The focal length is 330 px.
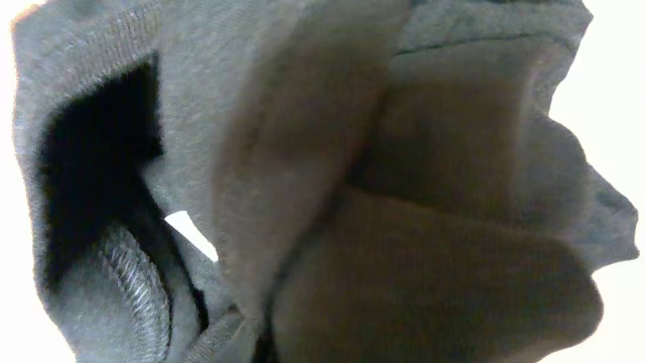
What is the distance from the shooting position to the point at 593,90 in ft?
0.633
